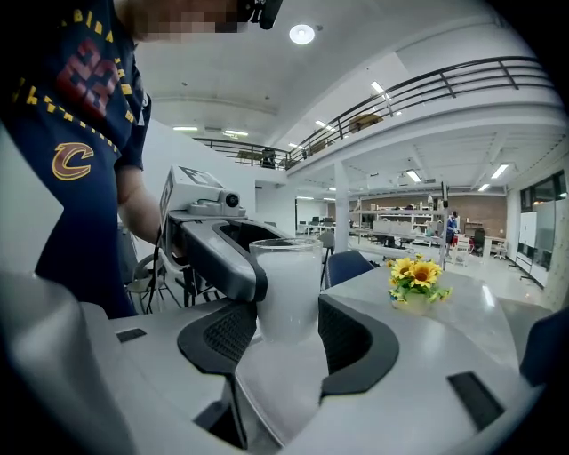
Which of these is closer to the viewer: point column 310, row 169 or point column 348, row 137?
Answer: point column 348, row 137
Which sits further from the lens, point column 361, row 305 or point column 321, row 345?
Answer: point column 361, row 305
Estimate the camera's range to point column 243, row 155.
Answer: 4.30 metres
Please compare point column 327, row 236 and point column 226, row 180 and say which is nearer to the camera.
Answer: point column 327, row 236
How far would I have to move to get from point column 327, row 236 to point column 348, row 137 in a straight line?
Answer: 2.26 metres
